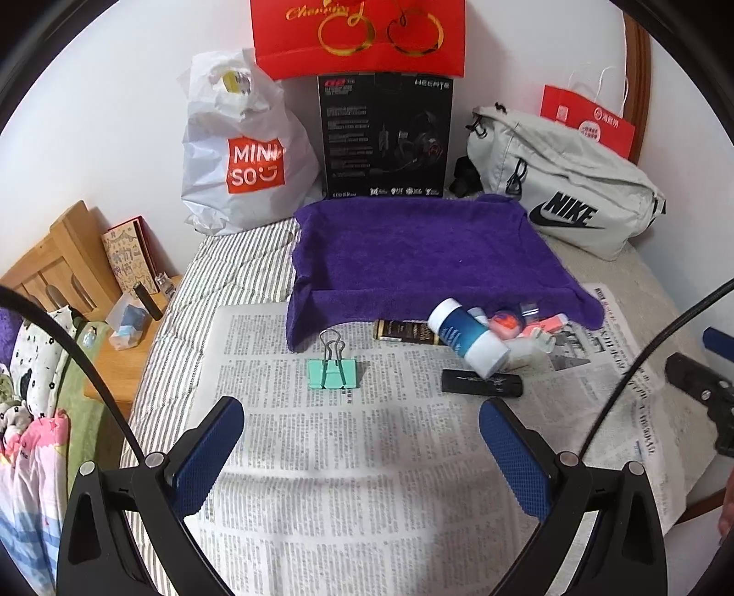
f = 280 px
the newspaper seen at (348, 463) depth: 8 in
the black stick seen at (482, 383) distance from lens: 9 in
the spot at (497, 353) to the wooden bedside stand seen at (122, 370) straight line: 27 in
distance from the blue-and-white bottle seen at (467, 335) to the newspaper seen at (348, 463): 6 in
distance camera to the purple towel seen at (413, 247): 14 in
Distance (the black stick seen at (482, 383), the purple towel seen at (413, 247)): 8 in
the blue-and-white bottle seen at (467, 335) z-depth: 9 in
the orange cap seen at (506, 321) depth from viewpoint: 10 in
